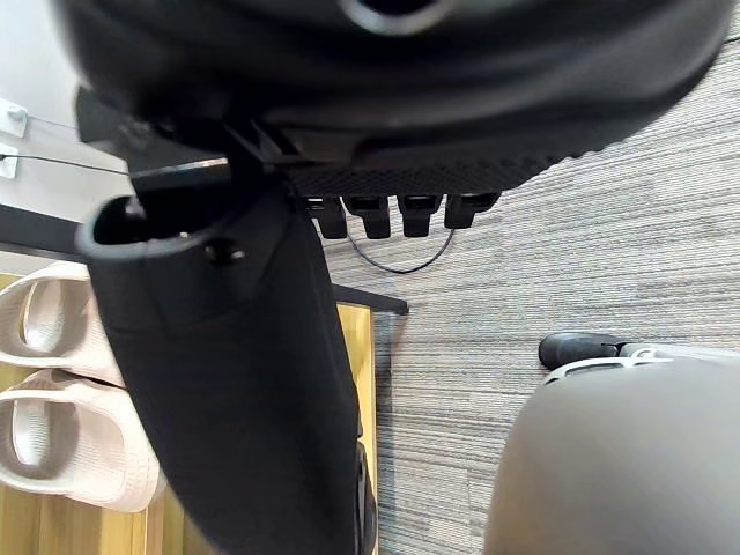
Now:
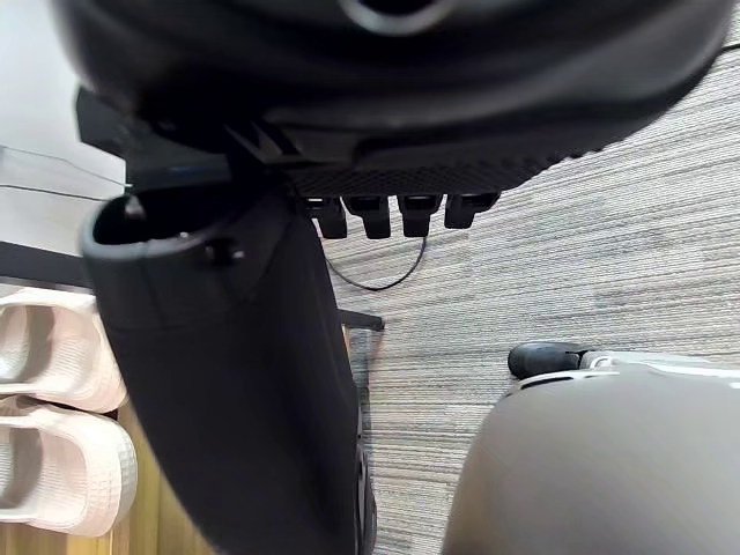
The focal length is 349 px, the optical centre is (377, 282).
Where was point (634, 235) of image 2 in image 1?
[683, 222]
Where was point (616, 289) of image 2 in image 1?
[660, 280]
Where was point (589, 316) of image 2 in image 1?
[628, 307]
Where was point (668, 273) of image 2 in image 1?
[718, 265]
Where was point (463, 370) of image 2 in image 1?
[489, 358]
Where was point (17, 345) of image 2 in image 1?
[52, 318]
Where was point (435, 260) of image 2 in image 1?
[464, 244]
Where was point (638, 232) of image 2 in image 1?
[688, 220]
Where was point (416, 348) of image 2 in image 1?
[441, 334]
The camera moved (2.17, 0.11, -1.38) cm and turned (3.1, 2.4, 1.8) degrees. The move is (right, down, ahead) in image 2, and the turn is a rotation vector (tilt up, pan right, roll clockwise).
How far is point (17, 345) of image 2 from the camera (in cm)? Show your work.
Match in image 1: (52, 318)
Lens distortion: small
With the camera's turn undone = (52, 318) rotated by (-3.1, -2.4, -1.8) degrees = (22, 350)
Shift in x = 22 - 17 = 5 px, too small to triangulate
Estimated depth ≈ 29.3 cm
